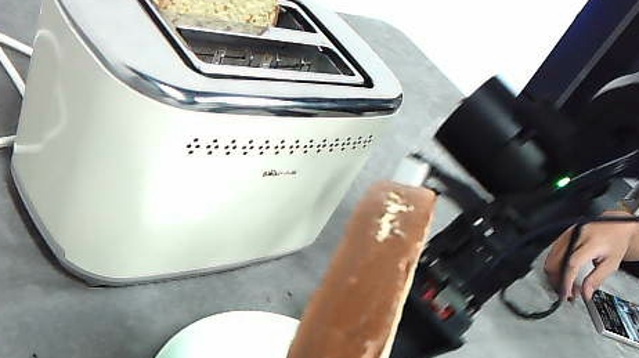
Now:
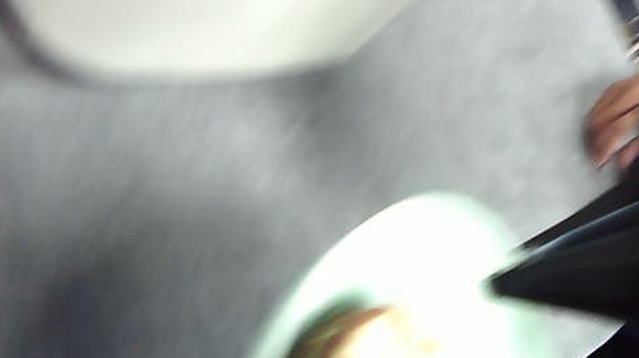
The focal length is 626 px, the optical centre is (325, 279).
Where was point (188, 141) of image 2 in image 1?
[188, 317]
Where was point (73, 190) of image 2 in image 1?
out of view
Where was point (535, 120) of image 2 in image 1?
hidden
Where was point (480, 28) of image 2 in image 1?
hidden
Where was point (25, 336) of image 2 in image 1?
out of view
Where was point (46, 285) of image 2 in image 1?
out of view
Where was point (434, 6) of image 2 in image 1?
hidden
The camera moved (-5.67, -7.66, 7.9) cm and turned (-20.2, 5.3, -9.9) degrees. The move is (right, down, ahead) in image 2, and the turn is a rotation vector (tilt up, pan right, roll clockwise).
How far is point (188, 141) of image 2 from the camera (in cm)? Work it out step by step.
In image 1: (188, 317)
Lens distortion: small
Corrected for the turn = (188, 317) rotated by (20.2, -5.3, 9.9) degrees = (132, 58)
Parallax in y = 58 - 141 = -83 px
Pixels from centre = 58 - 279 = -221 px
Depth = (focal length * move down - pixels from centre * move ahead) / parallax = (626 * (-7.66) - (-221) * 7.9) / (-83) = (-4795.16 - (-1745.9)) / (-83) = -3049.26 / (-83) = 36.7 cm
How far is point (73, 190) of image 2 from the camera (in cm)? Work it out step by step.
In image 1: out of view, so can't triangulate
Depth by eye ~ 31.6 cm
